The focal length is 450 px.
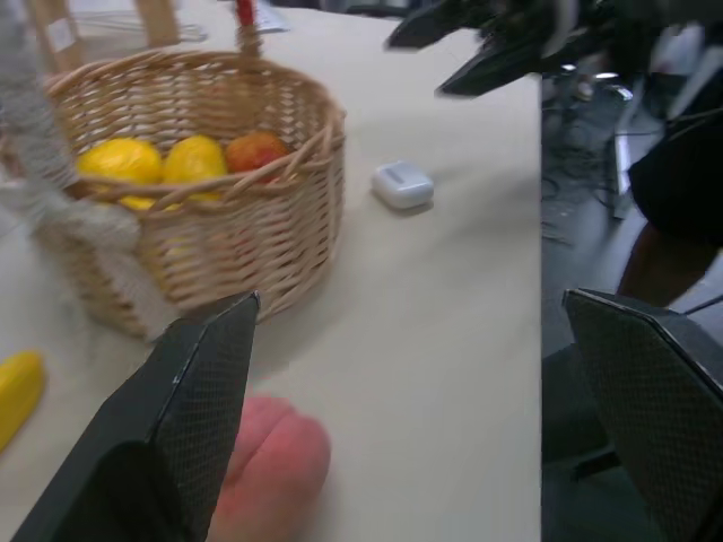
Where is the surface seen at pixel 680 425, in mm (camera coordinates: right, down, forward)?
(48, 23, 65)

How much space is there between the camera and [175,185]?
20.0 cm

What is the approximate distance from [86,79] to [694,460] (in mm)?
368

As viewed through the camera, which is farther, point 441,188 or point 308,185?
point 441,188

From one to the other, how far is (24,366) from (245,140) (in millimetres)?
208

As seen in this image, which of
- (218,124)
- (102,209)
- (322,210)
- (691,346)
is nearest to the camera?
(691,346)

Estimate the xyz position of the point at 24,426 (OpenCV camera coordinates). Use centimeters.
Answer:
(-17.4, 8.0, 23.0)

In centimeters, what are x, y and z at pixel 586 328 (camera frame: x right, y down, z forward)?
(4.7, 1.1, 9.0)

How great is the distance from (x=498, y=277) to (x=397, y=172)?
5.07 inches

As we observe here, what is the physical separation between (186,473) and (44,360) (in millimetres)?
253

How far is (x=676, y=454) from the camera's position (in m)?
0.07

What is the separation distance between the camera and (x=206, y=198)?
0.21m

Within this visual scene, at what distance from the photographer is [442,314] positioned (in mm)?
292

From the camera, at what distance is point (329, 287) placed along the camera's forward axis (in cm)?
30.6

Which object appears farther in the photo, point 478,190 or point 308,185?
point 478,190

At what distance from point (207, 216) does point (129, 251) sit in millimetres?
39

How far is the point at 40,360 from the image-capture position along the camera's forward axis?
0.25 m

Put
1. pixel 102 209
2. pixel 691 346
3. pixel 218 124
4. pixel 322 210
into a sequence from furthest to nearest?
1. pixel 218 124
2. pixel 322 210
3. pixel 102 209
4. pixel 691 346

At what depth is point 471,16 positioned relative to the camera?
1.042 feet

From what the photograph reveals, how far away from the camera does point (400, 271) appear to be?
320 mm

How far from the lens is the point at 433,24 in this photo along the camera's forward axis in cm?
34.0

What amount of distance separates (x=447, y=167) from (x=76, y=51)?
523mm

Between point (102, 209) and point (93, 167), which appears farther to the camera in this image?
point (93, 167)
